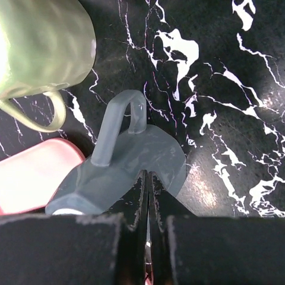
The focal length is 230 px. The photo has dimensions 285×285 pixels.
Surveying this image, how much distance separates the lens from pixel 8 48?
0.14 meters

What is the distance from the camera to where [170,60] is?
19.4 centimetres

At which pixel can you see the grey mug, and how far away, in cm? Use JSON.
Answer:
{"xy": [131, 161], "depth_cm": 16.5}

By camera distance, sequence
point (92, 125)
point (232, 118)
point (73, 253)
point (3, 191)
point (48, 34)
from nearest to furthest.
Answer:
point (73, 253), point (48, 34), point (232, 118), point (92, 125), point (3, 191)

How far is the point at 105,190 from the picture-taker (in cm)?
13.8

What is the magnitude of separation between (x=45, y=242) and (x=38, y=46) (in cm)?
16.0

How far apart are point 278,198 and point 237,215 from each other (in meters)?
0.04

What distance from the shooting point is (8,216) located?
36mm

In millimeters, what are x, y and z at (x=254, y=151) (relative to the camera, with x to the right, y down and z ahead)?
(94, 8, 192)

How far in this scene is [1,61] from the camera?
0.488 ft

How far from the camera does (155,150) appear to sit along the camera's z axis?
0.19 meters

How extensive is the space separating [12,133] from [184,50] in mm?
242

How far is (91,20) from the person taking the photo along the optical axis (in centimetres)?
20.9

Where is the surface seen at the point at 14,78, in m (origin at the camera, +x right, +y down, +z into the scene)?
(-0.086, -0.043, 0.159)

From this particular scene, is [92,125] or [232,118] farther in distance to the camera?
[92,125]

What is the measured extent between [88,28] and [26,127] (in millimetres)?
154

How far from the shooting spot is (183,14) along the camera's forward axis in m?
0.18

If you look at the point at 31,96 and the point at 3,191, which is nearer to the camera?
the point at 31,96
